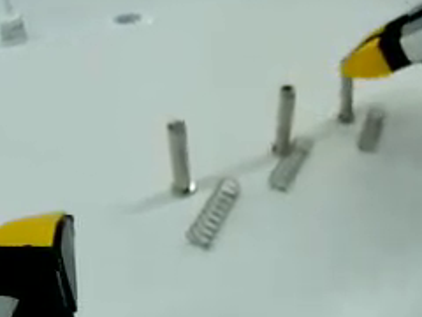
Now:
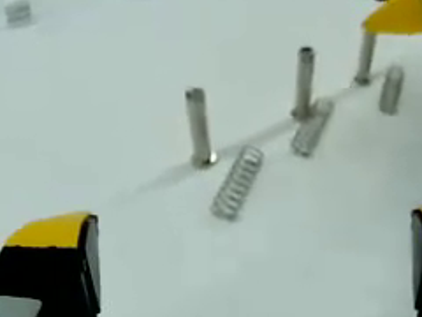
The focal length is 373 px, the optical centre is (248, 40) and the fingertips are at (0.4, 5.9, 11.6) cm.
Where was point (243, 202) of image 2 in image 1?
[219, 232]
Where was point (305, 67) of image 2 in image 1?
[285, 105]
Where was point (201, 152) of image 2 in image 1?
[180, 181]
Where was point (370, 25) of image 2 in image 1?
[343, 69]
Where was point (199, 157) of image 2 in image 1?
[178, 186]
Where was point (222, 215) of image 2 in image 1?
[198, 243]
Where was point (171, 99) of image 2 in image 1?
[153, 128]
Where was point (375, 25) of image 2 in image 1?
[347, 69]
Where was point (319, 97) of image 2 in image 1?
[298, 134]
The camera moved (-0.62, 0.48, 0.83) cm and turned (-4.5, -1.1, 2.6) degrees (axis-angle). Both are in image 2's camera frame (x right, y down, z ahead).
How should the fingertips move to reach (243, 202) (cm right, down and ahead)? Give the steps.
Same point in image 1: (219, 232)
Lens distortion: too large to triangulate
Estimated depth ≈ 21.2 cm
Right of the camera ≈ -0.3 cm
Down from the camera ≈ 9.9 cm
Offset = (right, down, depth) − fingertips = (-0.3, 9.9, 21.2) − (0.4, 5.9, 11.6) = (-0.7, 4.0, 9.6) cm
Is that point where the fingertips would close? no
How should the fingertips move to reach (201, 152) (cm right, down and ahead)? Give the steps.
Same point in image 1: (180, 181)
Lens distortion: too large to triangulate
Estimated depth ≈ 23.3 cm
Right of the camera ≈ -3.1 cm
Down from the camera ≈ 7.2 cm
Offset = (right, down, depth) − fingertips = (-3.1, 7.2, 23.3) − (0.4, 5.9, 11.6) = (-3.5, 1.3, 11.7) cm
Is that point where the fingertips would close? no
